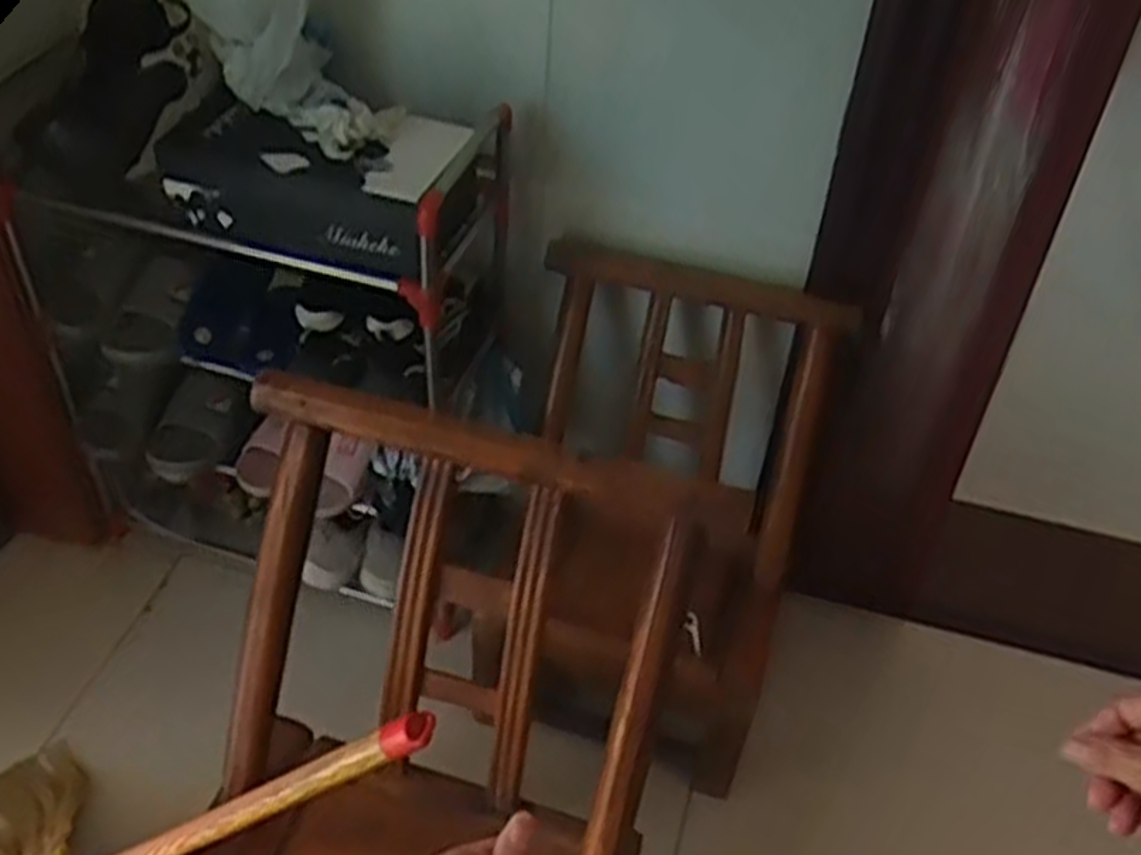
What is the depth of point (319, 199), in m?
1.232
